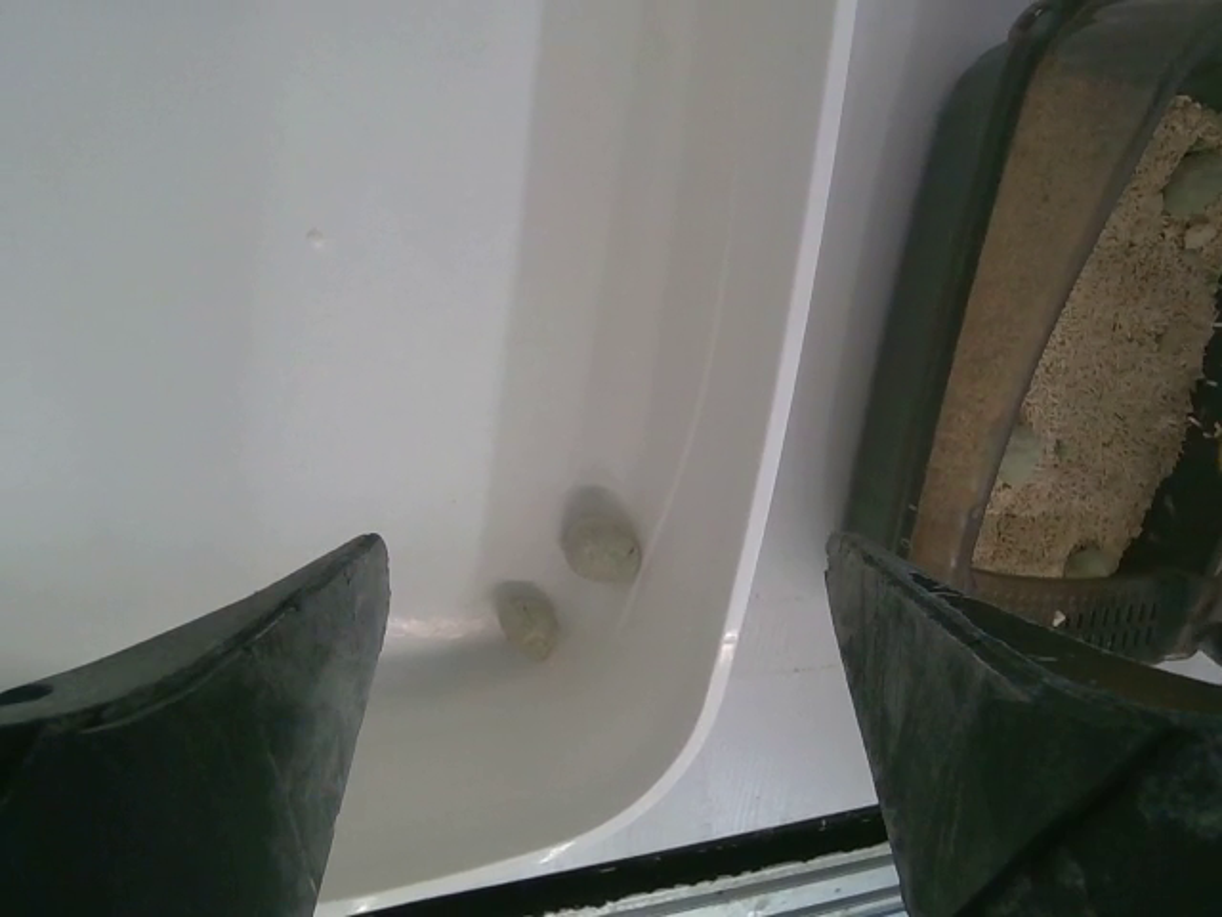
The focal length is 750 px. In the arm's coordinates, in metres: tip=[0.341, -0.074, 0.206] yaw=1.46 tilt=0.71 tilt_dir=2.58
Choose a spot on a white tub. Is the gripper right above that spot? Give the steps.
White tub: at (409, 272)
Going straight down, the gripper lands at: (456, 400)
Offset right in the picture ~ -0.016 m
Offset up in the picture ~ 0.054 m
Picture right, in the arm's axes = (cos(yaw), sin(yaw)) = (cos(1.46), sin(1.46)) = (0.111, 0.994)
Picture up, in the arm's axes = (-sin(yaw), cos(yaw)) = (-0.994, 0.111)
Move = offset right * picture right + offset up * picture up = -0.016 * (0.111, 0.994) + 0.054 * (-0.994, 0.111) = (-0.055, -0.010) m
New position = tip + move = (0.341, -0.074) + (-0.055, -0.010) = (0.286, -0.084) m
Length of the move = sqrt((-0.055)**2 + (-0.010)**2) = 0.056 m
Lined up (within 0.02 m)? 0.056 >= 0.02, so no
